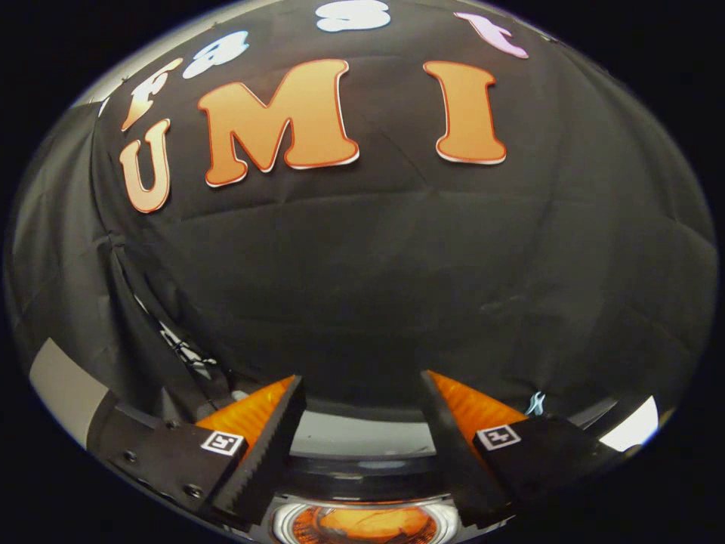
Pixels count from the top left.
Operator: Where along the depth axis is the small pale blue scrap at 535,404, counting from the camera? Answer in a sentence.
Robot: Looking through the camera, the small pale blue scrap at 535,404 is about 30.0 inches away.
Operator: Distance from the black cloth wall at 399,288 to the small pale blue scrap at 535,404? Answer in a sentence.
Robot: Measured point to point, the small pale blue scrap at 535,404 and the black cloth wall at 399,288 are 40.2 inches apart.
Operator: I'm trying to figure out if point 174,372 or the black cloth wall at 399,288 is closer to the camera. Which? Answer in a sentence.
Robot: In this photo, of point 174,372 and the black cloth wall at 399,288, the one closer to the camera is the black cloth wall at 399,288.
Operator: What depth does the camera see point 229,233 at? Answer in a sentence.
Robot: From where the picture was taken, point 229,233 is about 22.1 inches away.
